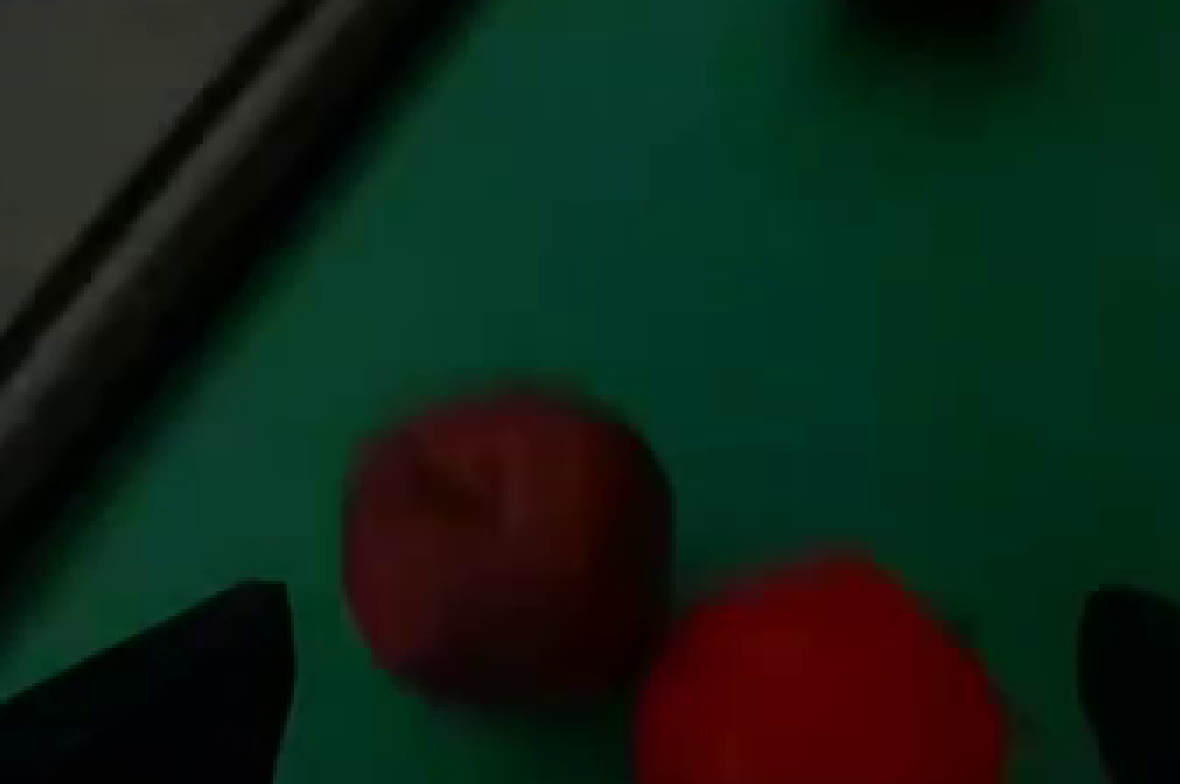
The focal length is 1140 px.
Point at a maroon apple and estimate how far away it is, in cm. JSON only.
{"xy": [509, 540], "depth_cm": 20.1}
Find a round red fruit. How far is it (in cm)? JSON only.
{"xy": [824, 750], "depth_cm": 18.3}
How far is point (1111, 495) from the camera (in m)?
0.26
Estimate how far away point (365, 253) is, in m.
0.34
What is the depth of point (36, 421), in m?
0.31
